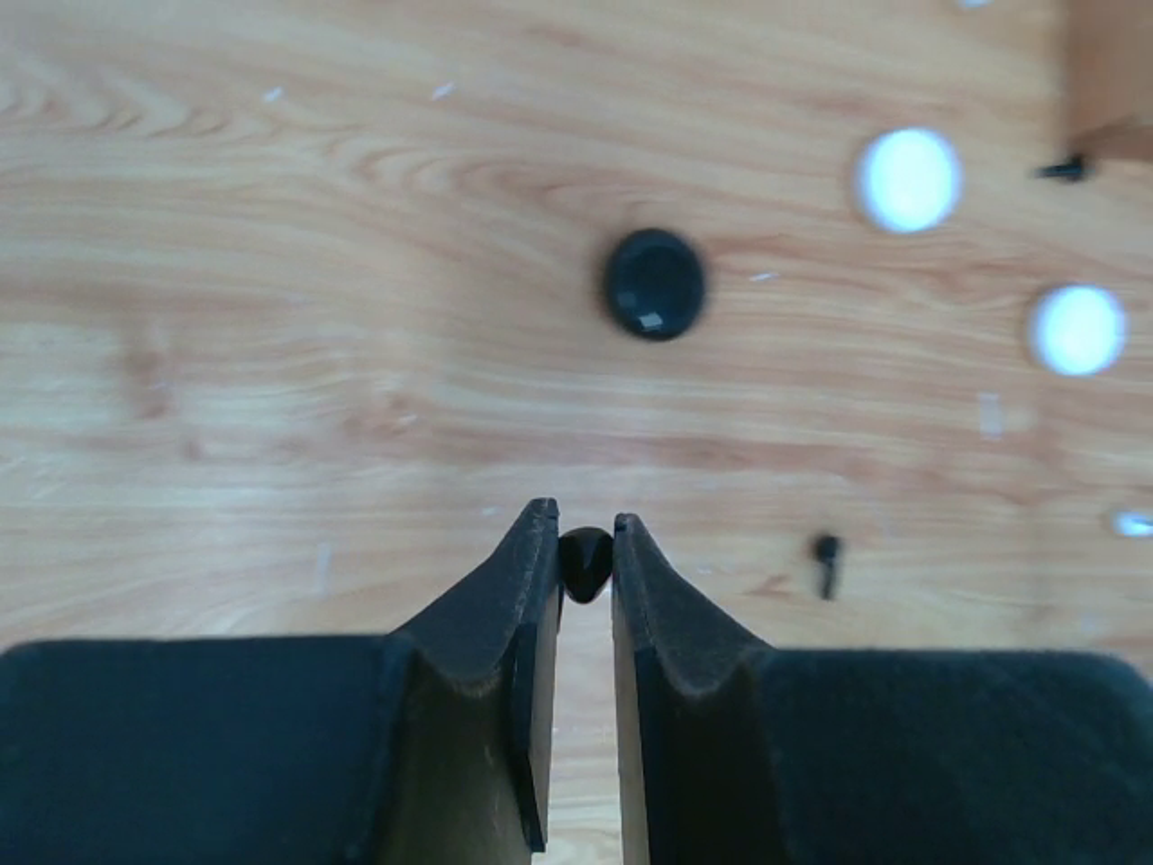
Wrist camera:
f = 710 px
Q: In this image, is the black puck @ (654, 274) narrower than 1 in?
(a) No
(b) Yes
A: (a)
Q: Distance of the black puck @ (654, 274) from the lens?
(a) 23.1 in
(b) 6.0 in
(c) 11.8 in
(d) 45.2 in
A: (c)
